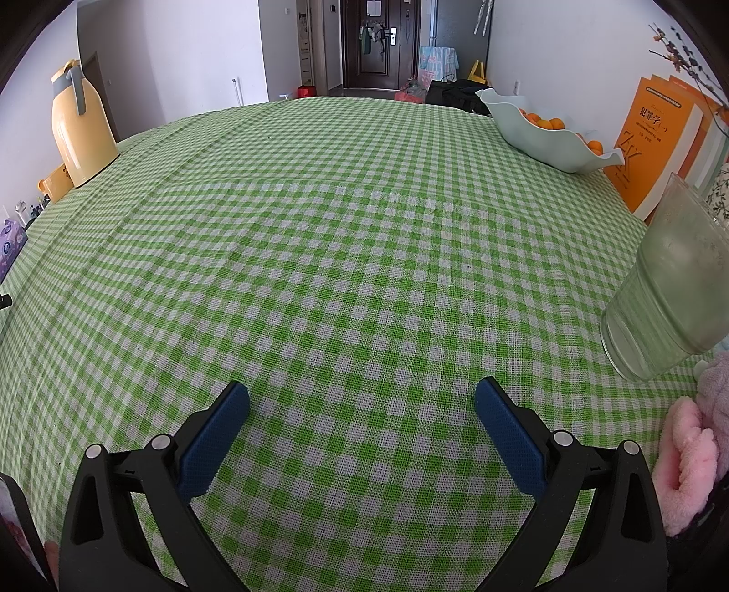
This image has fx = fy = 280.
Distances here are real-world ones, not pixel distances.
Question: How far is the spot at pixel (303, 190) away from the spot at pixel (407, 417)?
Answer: approximately 18.1 cm

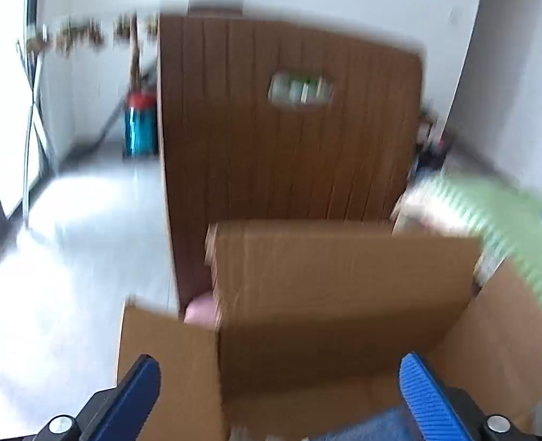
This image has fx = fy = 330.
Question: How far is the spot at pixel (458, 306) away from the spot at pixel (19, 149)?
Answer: approximately 196.5 cm

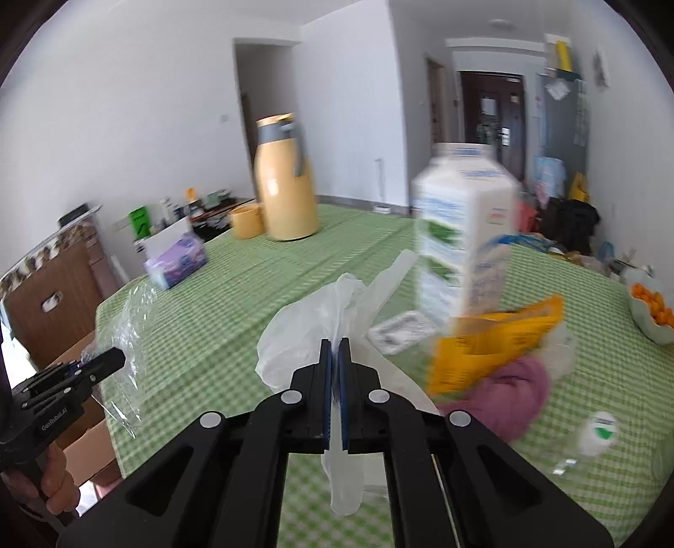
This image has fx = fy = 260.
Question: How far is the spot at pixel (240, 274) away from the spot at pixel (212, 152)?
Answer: approximately 244.4 cm

